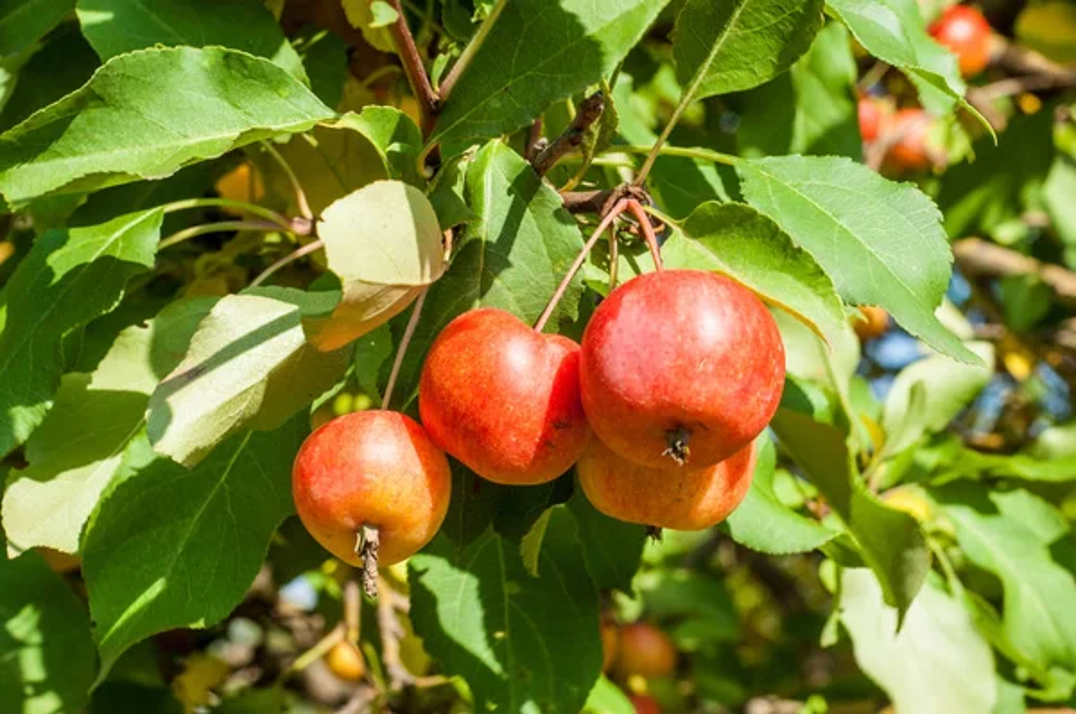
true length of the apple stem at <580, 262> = 3.1 cm
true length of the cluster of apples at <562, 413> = 9.3 cm
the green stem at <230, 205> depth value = 45.3 cm
